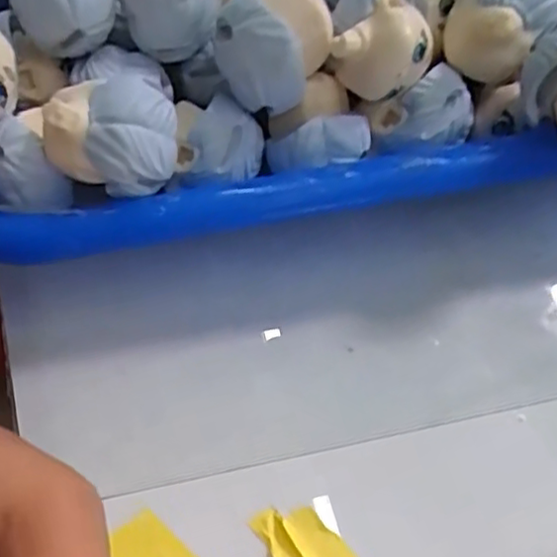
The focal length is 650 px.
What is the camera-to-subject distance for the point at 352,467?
14.9cm

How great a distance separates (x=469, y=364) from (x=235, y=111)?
0.269 ft

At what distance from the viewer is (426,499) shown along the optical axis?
0.147 meters

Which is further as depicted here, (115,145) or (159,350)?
(159,350)

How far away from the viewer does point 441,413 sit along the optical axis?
158mm

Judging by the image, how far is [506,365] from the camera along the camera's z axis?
0.166 metres

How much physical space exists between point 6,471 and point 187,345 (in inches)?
2.84

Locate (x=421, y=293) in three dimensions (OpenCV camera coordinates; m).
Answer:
(0.036, 0.005, 0.172)

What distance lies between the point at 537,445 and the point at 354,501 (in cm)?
4.6

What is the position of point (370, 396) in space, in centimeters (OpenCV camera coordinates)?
(2.2, 2.9, 15.8)

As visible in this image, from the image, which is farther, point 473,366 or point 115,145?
point 473,366

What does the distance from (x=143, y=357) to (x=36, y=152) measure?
52 mm

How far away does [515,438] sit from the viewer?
0.516ft

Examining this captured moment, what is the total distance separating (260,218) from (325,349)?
37 millimetres

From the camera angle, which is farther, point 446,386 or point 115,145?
point 446,386

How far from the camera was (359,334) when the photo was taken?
6.49 inches

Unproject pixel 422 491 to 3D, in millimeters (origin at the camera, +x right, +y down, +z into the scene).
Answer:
(33, 49, 148)

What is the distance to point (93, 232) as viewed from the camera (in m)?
0.140

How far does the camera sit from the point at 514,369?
6.53 inches

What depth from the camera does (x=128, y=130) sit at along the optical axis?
5.31 inches

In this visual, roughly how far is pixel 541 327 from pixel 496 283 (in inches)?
0.62
